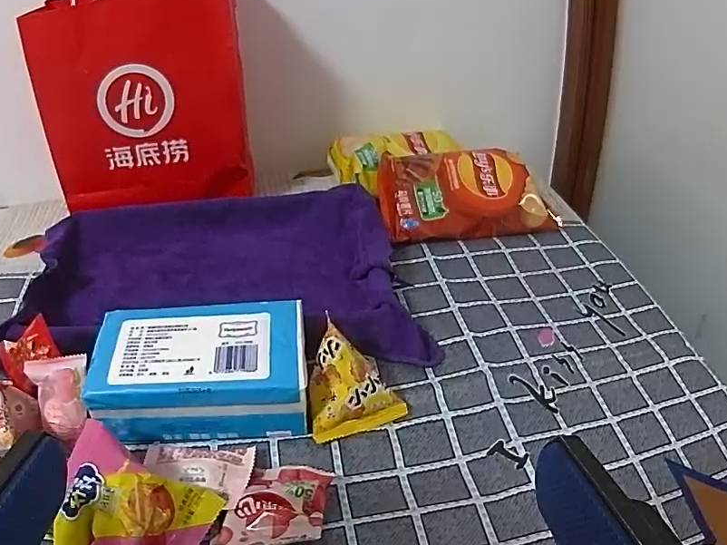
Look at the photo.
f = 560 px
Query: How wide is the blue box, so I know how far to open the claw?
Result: 9.9 cm
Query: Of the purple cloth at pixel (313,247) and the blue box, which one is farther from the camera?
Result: the purple cloth
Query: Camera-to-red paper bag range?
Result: 53.7 cm
